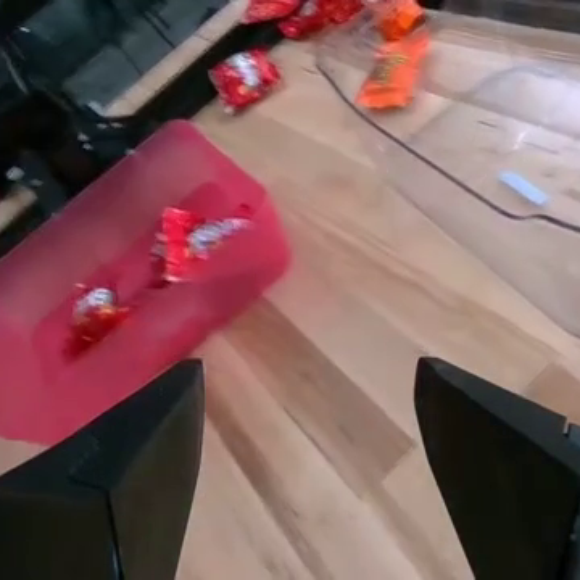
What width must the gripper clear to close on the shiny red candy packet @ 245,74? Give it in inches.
~2.6 in
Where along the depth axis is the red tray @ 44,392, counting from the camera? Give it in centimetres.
~34.9 cm
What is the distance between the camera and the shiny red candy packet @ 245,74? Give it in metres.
~0.563 m
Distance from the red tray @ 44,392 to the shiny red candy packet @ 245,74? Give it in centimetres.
~39.1 cm
